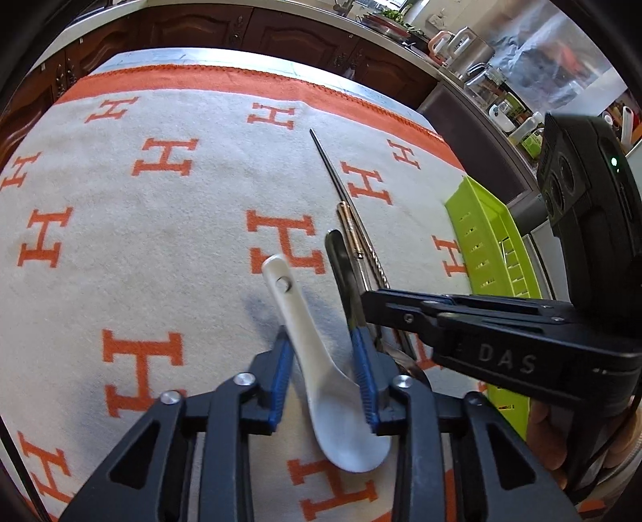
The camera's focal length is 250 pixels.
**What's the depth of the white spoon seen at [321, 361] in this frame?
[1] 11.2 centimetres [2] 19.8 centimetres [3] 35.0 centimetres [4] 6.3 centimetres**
[1]

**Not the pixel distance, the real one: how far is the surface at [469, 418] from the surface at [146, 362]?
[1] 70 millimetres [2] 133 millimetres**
[2]

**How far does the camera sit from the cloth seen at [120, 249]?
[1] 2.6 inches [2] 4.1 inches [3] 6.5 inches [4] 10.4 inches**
[2]

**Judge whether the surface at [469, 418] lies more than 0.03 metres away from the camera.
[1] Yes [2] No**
[1]

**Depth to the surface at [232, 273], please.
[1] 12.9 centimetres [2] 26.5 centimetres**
[1]

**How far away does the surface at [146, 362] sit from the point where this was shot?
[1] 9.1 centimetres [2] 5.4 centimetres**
[1]

